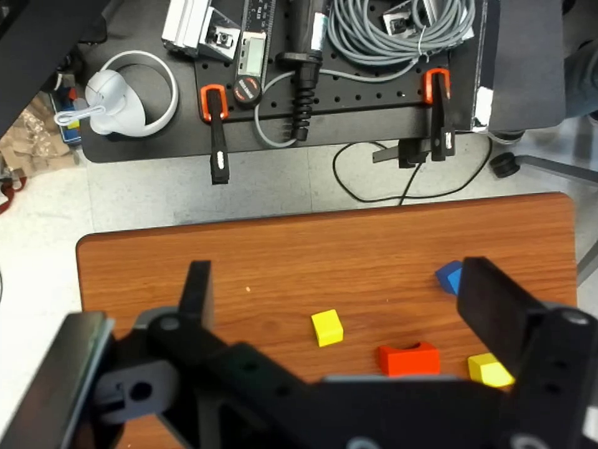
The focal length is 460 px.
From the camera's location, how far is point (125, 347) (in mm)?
110

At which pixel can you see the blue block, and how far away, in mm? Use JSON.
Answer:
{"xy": [448, 276], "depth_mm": 545}

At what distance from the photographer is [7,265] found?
120.0 centimetres

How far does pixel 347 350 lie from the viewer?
55.4cm

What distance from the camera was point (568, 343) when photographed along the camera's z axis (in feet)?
0.350

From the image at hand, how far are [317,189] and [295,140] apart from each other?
79.5 cm

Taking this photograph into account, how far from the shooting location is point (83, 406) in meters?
0.083

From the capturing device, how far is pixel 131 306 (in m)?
0.512

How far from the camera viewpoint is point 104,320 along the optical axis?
4.27 inches

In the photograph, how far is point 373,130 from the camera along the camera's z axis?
57.3 cm

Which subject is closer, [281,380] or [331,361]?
[281,380]

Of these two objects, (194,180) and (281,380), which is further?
(194,180)

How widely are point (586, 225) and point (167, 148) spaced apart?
1.479m

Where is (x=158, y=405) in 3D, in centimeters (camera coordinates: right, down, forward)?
(-3.5, 4.6, 11.2)

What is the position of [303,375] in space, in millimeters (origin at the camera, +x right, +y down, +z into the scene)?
(4, 180, 547)

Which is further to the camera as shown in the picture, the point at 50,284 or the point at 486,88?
the point at 50,284

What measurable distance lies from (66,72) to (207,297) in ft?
1.558

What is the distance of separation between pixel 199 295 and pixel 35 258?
129.6 cm
